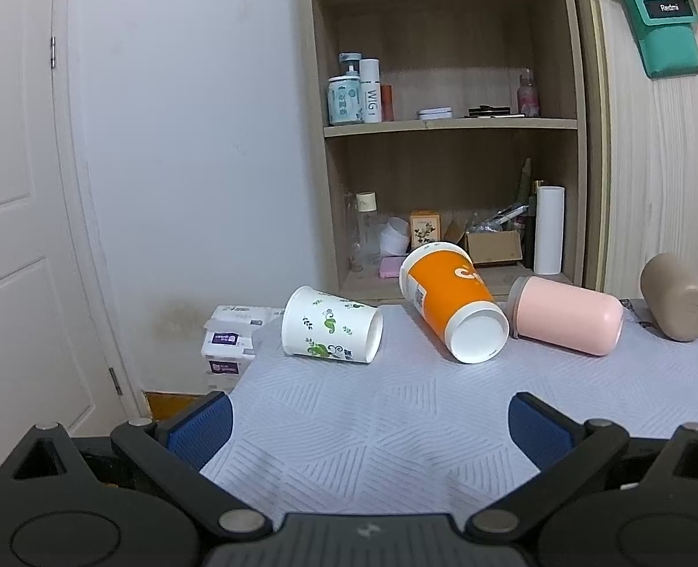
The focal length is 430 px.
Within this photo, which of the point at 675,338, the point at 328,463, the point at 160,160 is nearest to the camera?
the point at 328,463

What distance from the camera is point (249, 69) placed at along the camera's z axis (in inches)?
40.70

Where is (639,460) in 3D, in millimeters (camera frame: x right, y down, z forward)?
(67, 40, 77)

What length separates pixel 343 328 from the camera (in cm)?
38.3

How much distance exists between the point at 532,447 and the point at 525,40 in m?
1.016

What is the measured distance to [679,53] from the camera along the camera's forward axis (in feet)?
1.600

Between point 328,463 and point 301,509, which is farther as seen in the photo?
point 328,463

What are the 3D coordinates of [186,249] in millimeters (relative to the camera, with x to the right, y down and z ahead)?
(-487, -104, 1231)

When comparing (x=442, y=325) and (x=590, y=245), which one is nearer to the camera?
(x=442, y=325)

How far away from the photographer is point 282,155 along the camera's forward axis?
1.102m

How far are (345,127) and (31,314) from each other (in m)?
0.956

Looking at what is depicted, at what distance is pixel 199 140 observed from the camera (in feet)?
3.657

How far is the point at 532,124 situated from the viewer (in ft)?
2.212

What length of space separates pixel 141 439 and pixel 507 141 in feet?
3.311

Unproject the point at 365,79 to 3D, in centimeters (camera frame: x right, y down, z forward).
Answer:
(2.7, -37.4, 73.1)

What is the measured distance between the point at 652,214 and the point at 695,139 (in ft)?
0.573

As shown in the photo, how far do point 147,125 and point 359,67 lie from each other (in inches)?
28.35

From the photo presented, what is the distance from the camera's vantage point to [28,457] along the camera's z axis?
0.069 meters

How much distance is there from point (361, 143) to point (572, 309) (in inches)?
28.43

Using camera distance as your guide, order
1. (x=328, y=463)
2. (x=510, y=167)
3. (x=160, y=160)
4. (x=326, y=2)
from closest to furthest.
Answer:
(x=328, y=463)
(x=326, y=2)
(x=510, y=167)
(x=160, y=160)

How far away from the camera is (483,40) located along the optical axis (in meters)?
0.856

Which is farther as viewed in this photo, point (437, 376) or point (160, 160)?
point (160, 160)

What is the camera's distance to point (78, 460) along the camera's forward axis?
0.070 metres
